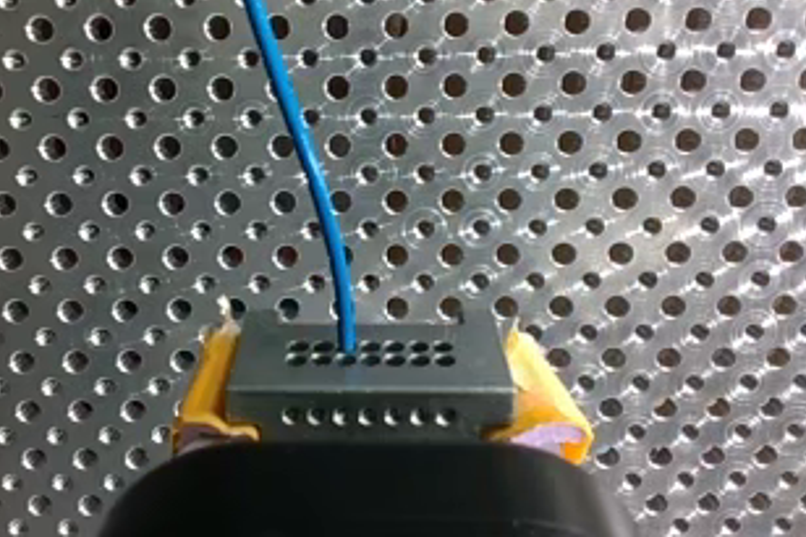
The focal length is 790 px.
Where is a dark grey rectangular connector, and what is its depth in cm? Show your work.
Position in the image: (422, 386)
Endpoints: (231, 375), (508, 375)
Span in the image = 508 - 231 = 277 px
Real span ~ 4.0 cm
Depth = focal length * real span / span in the image = 790 * 4.0 / 277 = 11.4 cm
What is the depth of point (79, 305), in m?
0.295
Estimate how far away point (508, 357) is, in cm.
12.5
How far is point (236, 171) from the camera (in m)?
0.278
